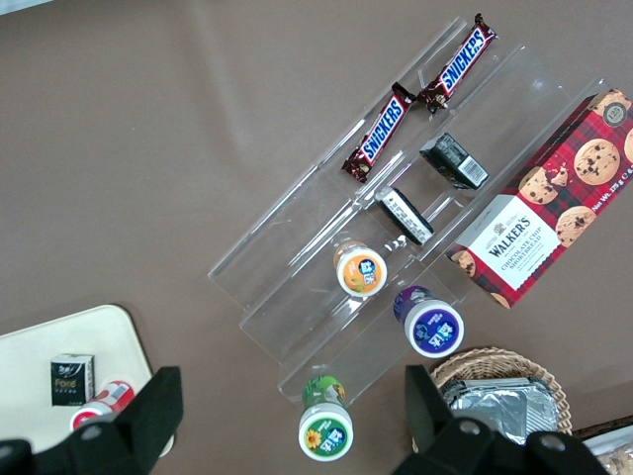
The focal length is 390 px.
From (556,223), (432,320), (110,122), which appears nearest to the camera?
(432,320)

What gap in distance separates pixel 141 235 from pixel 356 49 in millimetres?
398

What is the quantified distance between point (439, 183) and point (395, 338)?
23.1 cm

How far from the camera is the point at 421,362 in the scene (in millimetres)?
615

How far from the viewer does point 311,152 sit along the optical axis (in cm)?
55.6

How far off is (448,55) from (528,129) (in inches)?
5.97

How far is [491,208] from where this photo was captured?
45.2 centimetres

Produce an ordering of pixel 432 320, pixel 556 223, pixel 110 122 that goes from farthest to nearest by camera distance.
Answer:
1. pixel 110 122
2. pixel 556 223
3. pixel 432 320

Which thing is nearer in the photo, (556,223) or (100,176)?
(556,223)

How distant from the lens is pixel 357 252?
0.378 meters

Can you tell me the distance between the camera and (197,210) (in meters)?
0.559

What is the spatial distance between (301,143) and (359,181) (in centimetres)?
10.0

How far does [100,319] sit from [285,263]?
27.7cm

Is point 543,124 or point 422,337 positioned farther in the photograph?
point 543,124

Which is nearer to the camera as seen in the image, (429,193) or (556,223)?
(556,223)

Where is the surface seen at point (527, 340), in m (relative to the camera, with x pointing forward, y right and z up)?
(0.595, 0.309, -0.160)

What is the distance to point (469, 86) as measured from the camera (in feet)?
1.795

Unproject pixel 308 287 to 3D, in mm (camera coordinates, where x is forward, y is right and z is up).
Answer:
(568, -21, -76)

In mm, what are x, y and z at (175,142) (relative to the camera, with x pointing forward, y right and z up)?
(549, -205, 128)

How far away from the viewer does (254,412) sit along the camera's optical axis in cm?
59.2

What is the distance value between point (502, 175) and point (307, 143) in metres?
0.278

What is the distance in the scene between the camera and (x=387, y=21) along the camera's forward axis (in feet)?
1.781

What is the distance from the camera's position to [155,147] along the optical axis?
54.8 centimetres
